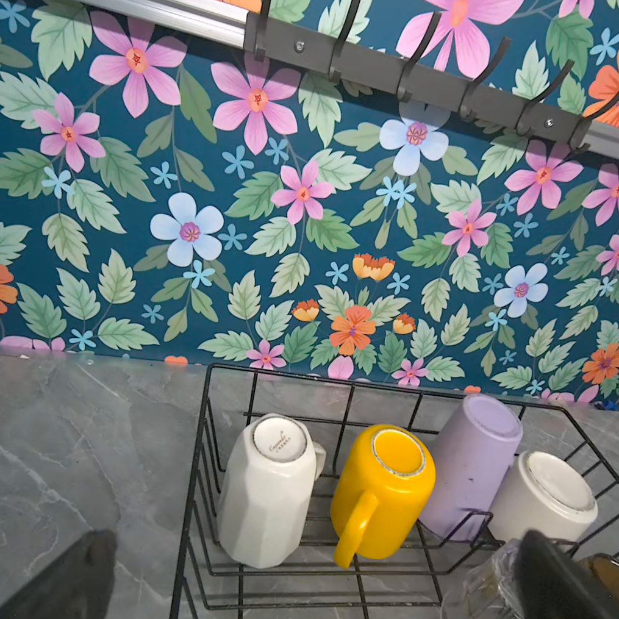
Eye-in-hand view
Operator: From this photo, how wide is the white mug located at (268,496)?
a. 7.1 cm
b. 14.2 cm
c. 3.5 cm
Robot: a.
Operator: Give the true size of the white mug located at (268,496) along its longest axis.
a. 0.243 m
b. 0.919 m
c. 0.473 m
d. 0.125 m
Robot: d.
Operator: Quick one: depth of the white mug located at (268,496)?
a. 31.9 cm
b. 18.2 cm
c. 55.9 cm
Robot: a.
